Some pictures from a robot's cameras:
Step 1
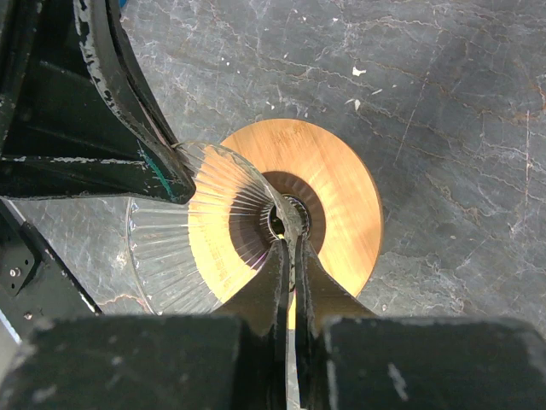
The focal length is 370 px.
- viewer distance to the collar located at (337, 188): 19.5 cm
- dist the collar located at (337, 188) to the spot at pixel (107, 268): 30.7 cm
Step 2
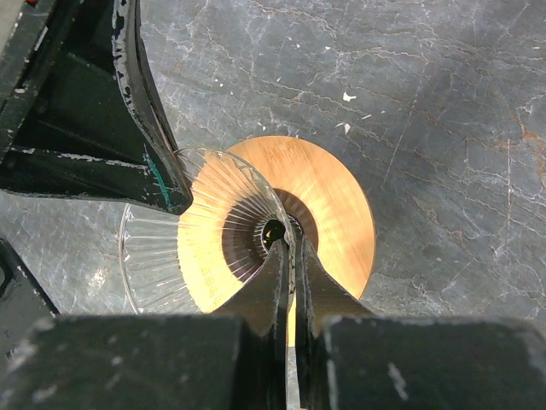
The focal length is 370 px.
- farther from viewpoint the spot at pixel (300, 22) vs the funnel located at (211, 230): the spot at pixel (300, 22)
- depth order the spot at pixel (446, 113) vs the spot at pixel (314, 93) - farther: the spot at pixel (314, 93)
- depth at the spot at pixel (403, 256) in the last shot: 27.1 cm
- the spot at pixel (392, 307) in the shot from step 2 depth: 27.2 cm
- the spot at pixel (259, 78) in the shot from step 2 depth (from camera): 32.5 cm
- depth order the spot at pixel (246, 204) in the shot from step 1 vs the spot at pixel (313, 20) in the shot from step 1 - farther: the spot at pixel (313, 20) in the shot from step 1
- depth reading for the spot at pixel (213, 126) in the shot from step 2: 34.0 cm
